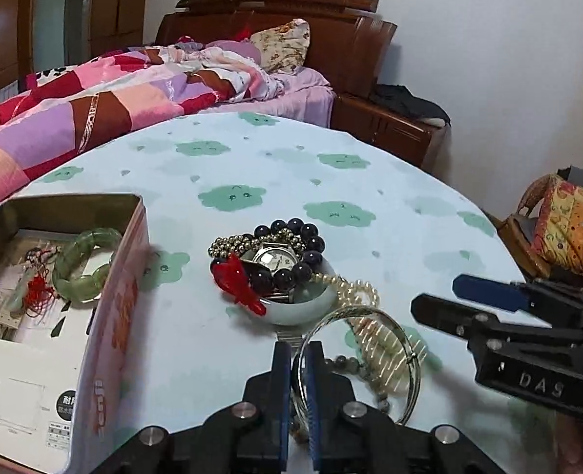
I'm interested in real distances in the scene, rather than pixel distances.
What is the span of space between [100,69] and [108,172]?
97.0 cm

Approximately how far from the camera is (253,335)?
0.179 metres

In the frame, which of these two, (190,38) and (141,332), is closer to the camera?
(141,332)

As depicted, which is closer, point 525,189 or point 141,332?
point 141,332

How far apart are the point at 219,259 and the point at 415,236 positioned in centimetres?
19.1

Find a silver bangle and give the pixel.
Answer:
(394,327)

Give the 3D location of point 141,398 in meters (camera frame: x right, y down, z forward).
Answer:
(-0.084, 0.086, 0.132)

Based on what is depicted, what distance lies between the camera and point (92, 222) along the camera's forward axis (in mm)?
212

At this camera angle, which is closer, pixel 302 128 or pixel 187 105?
pixel 302 128

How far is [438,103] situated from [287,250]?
166.7 centimetres

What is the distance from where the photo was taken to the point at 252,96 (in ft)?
3.702

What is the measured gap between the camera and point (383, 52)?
1.330 m

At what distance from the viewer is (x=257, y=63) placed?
1364mm

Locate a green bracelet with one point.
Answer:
[84,264]

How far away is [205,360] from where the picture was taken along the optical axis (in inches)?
6.28

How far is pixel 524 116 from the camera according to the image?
3.807ft

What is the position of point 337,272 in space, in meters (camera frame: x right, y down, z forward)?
(0.036, 0.027, 0.232)

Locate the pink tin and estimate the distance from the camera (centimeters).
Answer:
(116, 308), 14.2 centimeters

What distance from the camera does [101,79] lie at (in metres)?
0.838
